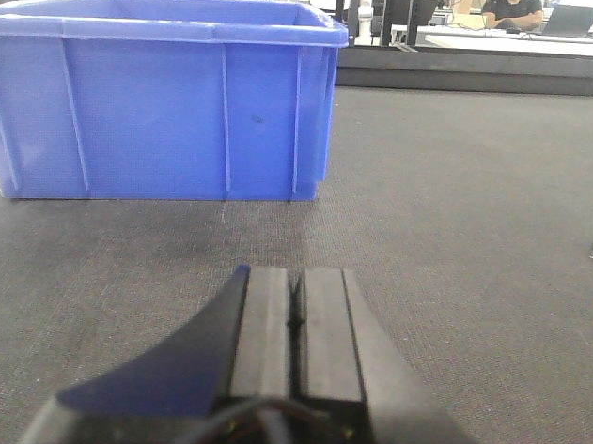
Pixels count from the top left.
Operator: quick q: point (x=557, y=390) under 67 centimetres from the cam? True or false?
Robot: true
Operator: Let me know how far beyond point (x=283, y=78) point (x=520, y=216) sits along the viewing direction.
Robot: approximately 7.5 centimetres
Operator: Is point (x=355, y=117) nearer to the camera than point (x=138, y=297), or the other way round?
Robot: point (x=138, y=297)
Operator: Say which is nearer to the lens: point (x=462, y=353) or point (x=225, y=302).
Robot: point (x=225, y=302)
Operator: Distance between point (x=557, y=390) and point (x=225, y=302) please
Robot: approximately 25.2 centimetres
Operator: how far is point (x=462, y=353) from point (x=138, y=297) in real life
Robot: approximately 21.7 centimetres
